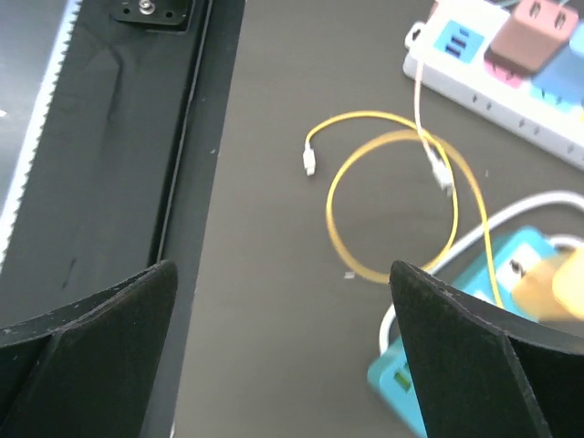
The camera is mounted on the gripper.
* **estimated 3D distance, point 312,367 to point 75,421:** 8.1 inches
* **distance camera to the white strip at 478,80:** 11.1 inches
